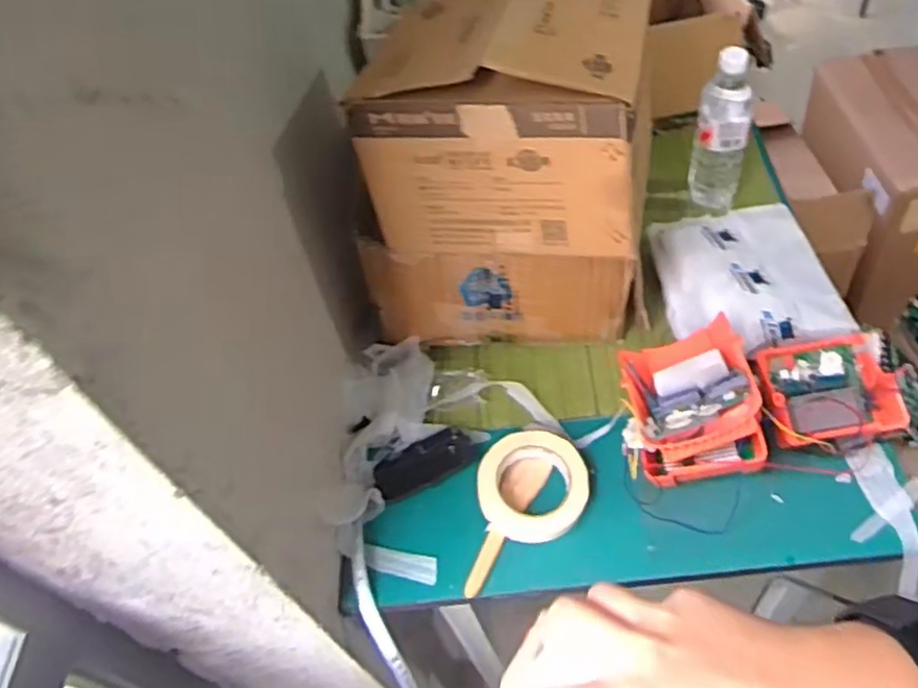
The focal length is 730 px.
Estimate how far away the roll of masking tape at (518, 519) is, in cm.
78.6
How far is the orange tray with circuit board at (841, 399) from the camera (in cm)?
79.6
